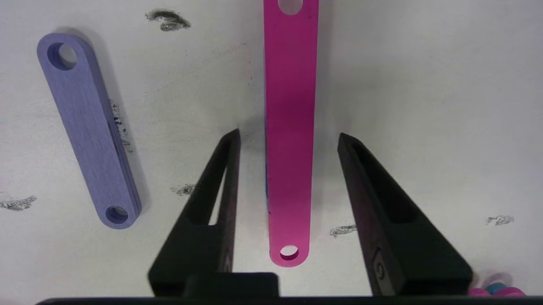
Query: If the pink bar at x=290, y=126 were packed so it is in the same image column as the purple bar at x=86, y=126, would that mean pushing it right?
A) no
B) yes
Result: A
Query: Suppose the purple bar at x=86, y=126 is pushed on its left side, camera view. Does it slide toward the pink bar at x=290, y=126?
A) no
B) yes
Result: B
